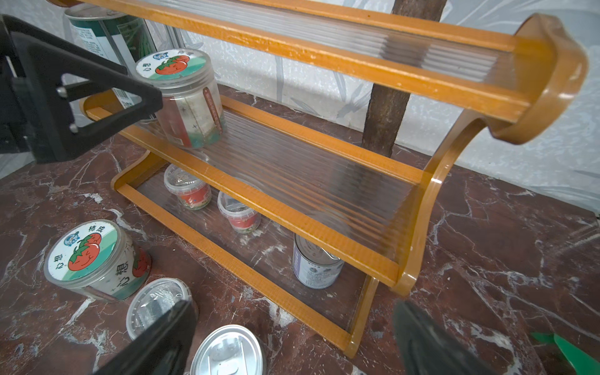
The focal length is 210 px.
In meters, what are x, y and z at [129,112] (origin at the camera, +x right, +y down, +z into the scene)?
(-0.130, -0.057, 0.167)

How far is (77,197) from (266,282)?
0.42 meters

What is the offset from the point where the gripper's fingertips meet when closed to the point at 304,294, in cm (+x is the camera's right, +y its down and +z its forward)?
(1.7, 10.0, 22.7)

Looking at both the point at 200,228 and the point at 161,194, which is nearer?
the point at 200,228

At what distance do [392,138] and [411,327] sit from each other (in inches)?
12.41

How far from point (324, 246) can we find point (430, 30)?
0.618 feet

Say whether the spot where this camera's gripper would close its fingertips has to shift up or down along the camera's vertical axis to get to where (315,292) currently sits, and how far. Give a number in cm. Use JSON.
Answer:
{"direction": "down", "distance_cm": 9.8}

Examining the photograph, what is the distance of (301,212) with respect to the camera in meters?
0.23

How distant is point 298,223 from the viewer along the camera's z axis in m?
0.21

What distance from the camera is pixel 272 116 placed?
323 mm

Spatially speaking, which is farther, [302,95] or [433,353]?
[302,95]

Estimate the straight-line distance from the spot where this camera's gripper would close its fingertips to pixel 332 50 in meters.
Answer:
0.14

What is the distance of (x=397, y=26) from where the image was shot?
0.562 ft

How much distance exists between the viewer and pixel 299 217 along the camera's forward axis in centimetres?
21.9

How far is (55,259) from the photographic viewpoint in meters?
0.26

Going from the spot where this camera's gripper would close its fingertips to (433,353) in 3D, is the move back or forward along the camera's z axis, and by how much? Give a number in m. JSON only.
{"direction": "back", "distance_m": 0.026}

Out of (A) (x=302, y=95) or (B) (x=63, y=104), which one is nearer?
(B) (x=63, y=104)

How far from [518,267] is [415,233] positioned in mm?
325

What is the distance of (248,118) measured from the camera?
1.069ft

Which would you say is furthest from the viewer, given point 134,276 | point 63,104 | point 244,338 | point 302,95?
point 302,95

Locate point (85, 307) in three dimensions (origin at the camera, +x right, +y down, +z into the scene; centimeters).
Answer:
(-30.4, 16.1, 30.8)

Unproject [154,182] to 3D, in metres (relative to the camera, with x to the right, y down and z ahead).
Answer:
(-0.294, -0.014, 0.448)

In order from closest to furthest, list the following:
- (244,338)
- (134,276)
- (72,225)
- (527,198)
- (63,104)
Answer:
(63,104) → (244,338) → (134,276) → (72,225) → (527,198)

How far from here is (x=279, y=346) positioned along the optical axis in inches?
11.17

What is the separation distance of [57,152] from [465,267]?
1.680 ft

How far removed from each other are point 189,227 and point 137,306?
129mm

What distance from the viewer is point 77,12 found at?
0.768 ft
